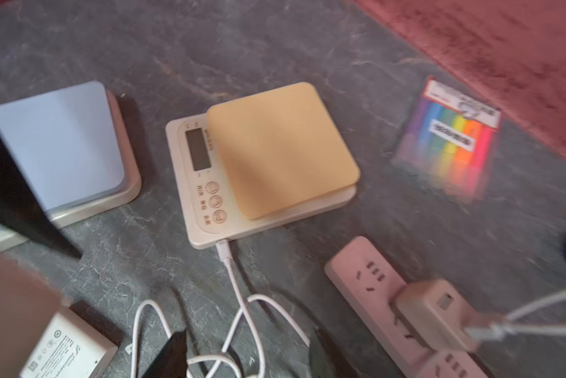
In an image editor, if I drag the white charger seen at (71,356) horizontally until it overlaps the gripper, which direction, left or right, do I drag?
[a] left
[b] right
b
If the next step is grabbing the white charger, which way, left or right in the camera image, should the gripper head?
[a] left
[b] right
a
